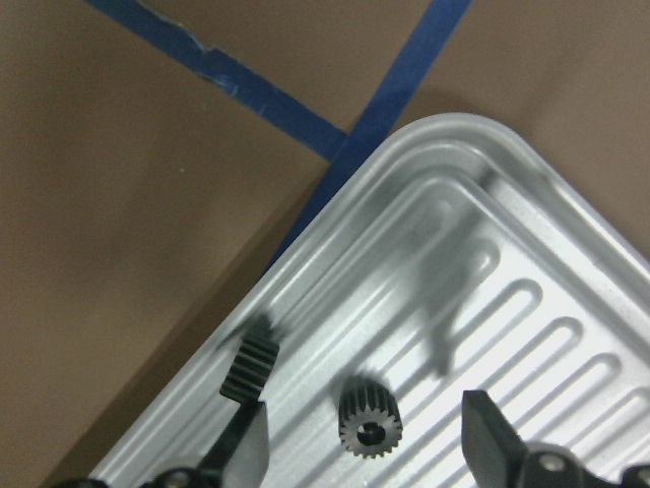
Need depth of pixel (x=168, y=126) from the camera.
I'd say 14.6cm.
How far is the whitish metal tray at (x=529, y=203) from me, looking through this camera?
Approximately 14.8cm.
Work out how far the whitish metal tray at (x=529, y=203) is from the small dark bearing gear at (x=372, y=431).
Looks like 9.1cm.
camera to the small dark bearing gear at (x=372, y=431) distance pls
16.2cm.
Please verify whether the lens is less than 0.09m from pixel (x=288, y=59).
no
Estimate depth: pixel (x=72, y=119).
Roughly 14.6cm.
